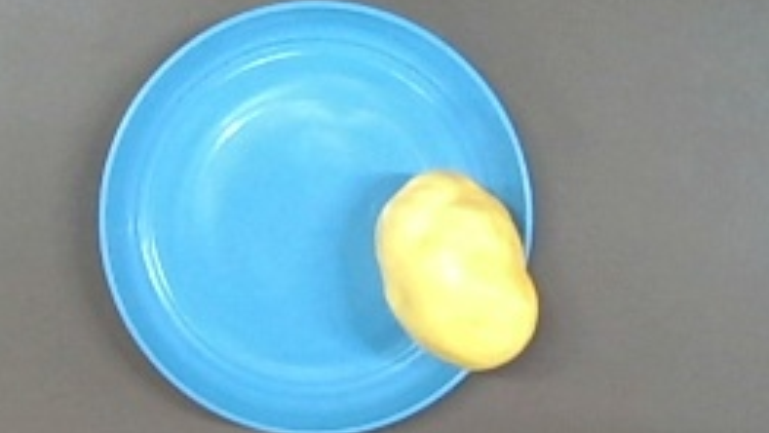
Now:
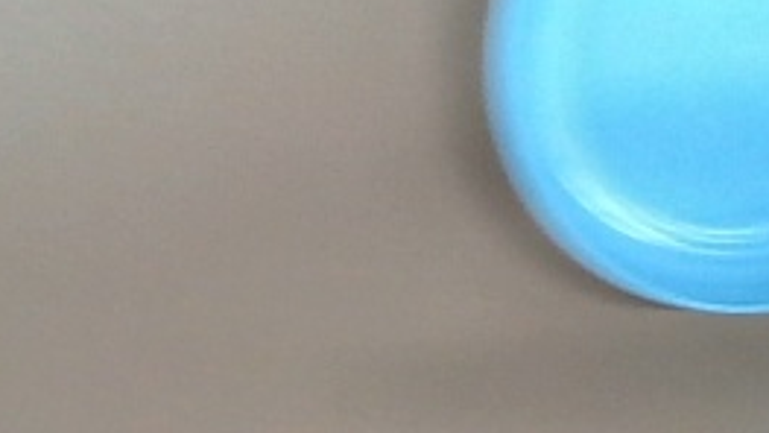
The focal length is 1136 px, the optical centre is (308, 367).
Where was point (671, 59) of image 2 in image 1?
[252, 219]
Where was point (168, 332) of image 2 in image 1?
out of view
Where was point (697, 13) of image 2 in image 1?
[278, 187]
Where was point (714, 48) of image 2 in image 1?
[287, 218]
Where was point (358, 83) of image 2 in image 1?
[1, 179]
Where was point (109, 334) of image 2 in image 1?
out of view
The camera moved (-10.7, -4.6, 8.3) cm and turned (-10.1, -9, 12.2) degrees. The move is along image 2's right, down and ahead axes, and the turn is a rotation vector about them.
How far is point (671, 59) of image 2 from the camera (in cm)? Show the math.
Same point in image 1: (252, 219)
Lens distortion: small
With the camera's turn undone = (252, 219) rotated by (10.1, 9, -12.2) degrees = (378, 6)
Disparity in x = 378 - 671 = -293 px
Pixels from centre = 378 - 308 = 70 px
Depth = (focal length * move right - pixels from centre * move ahead) / disparity = (1136 * (-10.7) - 70 * 8.3) / (-293) = (-12155.2 - 581) / (-293) = -12736.2 / (-293) = 43.5 cm
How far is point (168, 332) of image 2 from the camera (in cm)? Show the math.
Same point in image 1: out of view, so can't triangulate
Estimated depth ~ 49.0 cm
